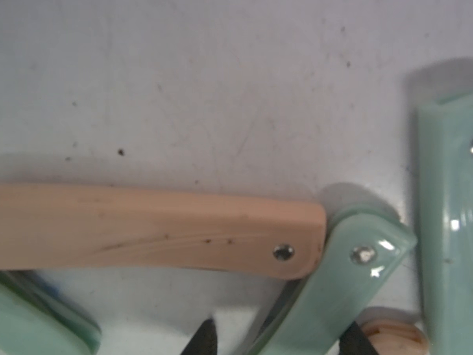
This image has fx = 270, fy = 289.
The left-right offset of the mint-green knife located at (471, 128) with respect to the end effector is 1.8 inches to the right.
To point right at the mint-green knife located at (471, 128), the image-frame shift for the gripper is up.
